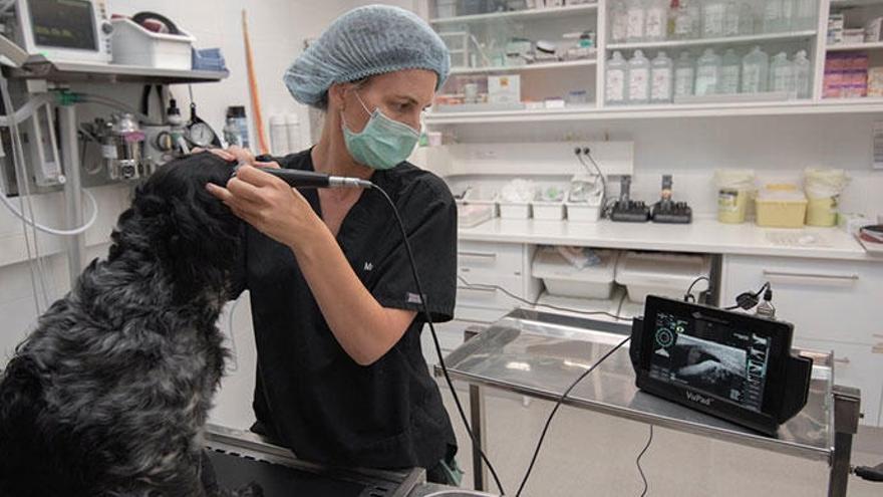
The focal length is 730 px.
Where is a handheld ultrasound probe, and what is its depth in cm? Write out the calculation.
Location: (313, 179)
Opposite edges: (233, 170), (373, 185)
Size in the image = √((373 − 233)² + (185 − 170)²) = 141 px
True size ≈ 19.6 cm
Depth = focal length × true size ÷ size in the image = 730 × 19.6 ÷ 141 = 101.5 cm
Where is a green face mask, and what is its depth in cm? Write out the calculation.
Location: (380, 141)
Opposite edges: (343, 136), (414, 145)
Size in the image = √((414 − 343)² + (145 − 136)²) = 72 px
True size ≈ 11.7 cm
Depth = focal length × true size ÷ size in the image = 730 × 11.7 ÷ 72 = 118.6 cm
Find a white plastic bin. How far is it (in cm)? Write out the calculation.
Location: (661, 274)
Opposite edges: (616, 275), (709, 273)
Size in the image = √((709 − 616)² + (275 − 273)²) = 93 px
True size ≈ 32.3 cm
Depth = focal length × true size ÷ size in the image = 730 × 32.3 ÷ 93 = 253.5 cm
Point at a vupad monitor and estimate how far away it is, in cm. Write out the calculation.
Location: (720, 362)
Opposite edges: (632, 330), (807, 395)
Size in the image = √((807 − 632)² + (395 − 330)²) = 187 px
True size ≈ 33.2 cm
Depth = focal length × true size ÷ size in the image = 730 × 33.2 ÷ 187 = 129.6 cm
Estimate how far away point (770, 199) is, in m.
2.606
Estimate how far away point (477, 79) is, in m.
3.002
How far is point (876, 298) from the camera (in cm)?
224.1
